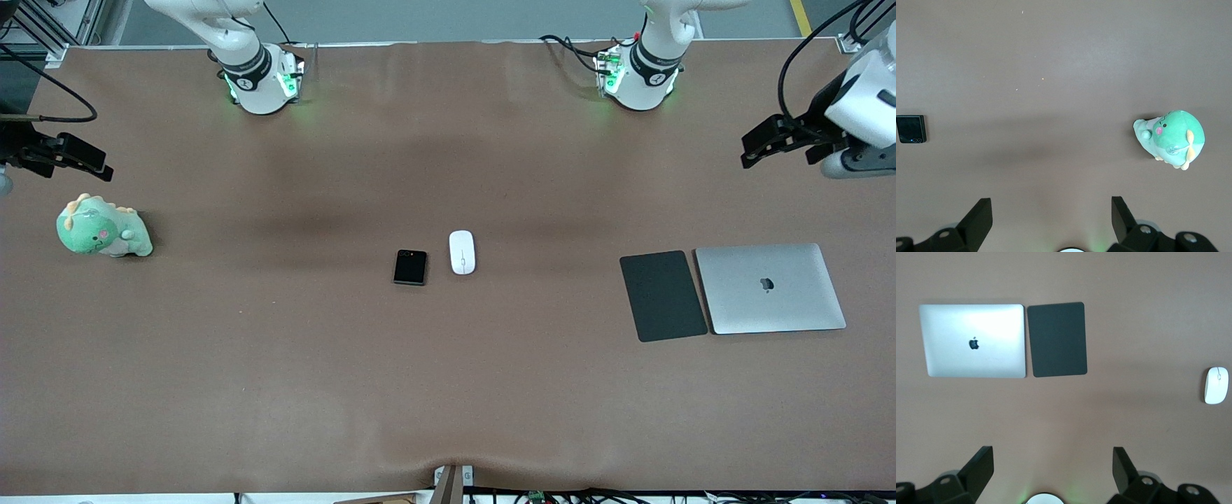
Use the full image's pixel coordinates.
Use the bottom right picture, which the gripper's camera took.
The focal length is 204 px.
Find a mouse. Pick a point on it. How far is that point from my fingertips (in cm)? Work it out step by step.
Where the fingertips would meet: pixel (1053, 457), depth ≈ 16.4 cm
Mouse: pixel (1216, 385), depth ≈ 58.8 cm
Ahead = object depth - fingertip depth = 58.8 - 16.4 = 42.4 cm
Right of the fingertips ≈ 44.9 cm
Down from the fingertips ≈ -4.8 cm
Straight-line distance = sqrt(ahead^2 + right^2 + down^2) = sqrt(42.4^2 + 44.9^2 + (-4.8)^2) = 61.9 cm
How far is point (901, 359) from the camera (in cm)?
61.4
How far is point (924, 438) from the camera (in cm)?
66.7
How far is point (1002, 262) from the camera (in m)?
0.553
